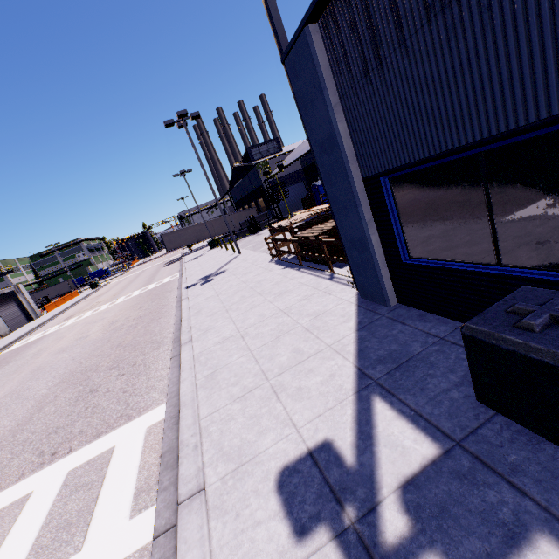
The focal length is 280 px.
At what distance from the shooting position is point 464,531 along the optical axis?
2.10m

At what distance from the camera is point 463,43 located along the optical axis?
2.74 meters

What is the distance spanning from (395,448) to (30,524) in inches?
213

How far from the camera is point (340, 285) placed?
7.67 meters

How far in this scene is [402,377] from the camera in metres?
3.74

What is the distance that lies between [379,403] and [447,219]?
105 inches

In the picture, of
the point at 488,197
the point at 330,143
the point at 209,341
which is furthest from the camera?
the point at 209,341

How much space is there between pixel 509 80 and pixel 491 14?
22.8 inches

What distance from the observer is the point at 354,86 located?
4203 millimetres

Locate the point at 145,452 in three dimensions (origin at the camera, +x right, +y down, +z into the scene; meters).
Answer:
(-2.26, 2.90, 4.70)

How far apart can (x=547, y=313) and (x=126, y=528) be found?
17.0 feet

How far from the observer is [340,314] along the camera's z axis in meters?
6.06

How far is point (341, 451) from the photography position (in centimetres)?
309

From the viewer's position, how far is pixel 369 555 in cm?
218

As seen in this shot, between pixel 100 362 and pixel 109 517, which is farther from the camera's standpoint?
pixel 100 362

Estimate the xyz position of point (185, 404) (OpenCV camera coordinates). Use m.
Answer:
(-1.69, 2.25, 5.03)

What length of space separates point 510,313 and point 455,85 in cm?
242

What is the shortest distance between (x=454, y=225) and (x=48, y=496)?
24.8 feet

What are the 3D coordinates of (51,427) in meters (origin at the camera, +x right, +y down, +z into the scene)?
(-5.55, 3.61, 6.82)

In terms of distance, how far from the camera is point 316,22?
4289 millimetres

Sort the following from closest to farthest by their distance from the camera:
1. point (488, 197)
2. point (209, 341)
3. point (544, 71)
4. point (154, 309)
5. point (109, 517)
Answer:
1. point (544, 71)
2. point (488, 197)
3. point (109, 517)
4. point (209, 341)
5. point (154, 309)

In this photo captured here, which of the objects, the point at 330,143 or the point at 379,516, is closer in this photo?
the point at 379,516

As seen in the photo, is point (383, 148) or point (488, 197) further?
point (383, 148)
